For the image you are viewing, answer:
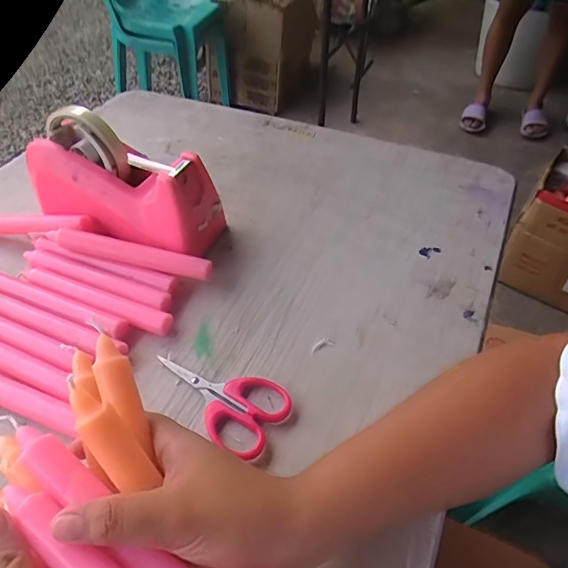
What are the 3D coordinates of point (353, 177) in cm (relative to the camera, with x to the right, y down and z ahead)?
(8.0, -12.3, 52.8)

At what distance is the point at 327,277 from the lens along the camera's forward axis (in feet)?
1.40

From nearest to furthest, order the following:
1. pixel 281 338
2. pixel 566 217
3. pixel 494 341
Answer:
pixel 281 338 → pixel 494 341 → pixel 566 217

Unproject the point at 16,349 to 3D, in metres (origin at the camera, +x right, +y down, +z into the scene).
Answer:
(-0.212, 0.052, 0.361)

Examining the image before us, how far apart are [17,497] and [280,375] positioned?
19.0 cm

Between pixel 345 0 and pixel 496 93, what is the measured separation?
3.012ft

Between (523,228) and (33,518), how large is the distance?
1350 mm

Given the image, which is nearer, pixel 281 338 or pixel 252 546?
pixel 252 546

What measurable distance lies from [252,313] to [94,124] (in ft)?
0.71

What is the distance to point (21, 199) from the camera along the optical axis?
1.735 ft

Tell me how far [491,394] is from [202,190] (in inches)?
11.55

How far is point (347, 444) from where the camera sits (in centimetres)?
25.8

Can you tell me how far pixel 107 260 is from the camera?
0.42m

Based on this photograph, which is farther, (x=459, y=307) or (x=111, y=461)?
(x=459, y=307)

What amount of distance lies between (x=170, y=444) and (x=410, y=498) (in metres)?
0.14

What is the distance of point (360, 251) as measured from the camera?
0.45m

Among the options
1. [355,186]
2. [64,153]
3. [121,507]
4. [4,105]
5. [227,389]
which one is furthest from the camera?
[4,105]

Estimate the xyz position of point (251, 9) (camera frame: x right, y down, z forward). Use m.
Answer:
(-0.121, -1.027, 1.717)

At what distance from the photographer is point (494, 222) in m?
0.49

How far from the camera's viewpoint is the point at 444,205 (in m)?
0.50

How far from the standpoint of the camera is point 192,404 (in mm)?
342

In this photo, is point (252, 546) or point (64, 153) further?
point (64, 153)

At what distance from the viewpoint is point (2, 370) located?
349 mm
